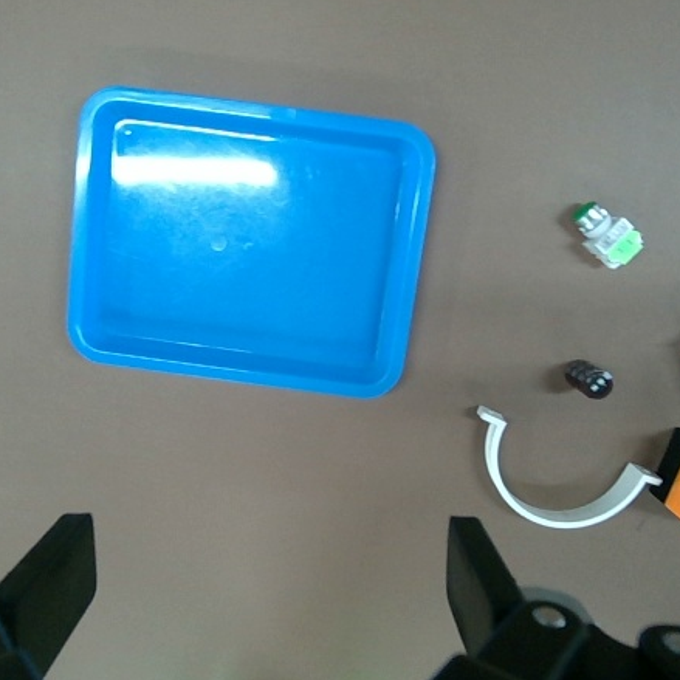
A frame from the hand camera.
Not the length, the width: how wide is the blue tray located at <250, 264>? 33 centimetres.
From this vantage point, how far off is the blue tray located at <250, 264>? 60 centimetres.
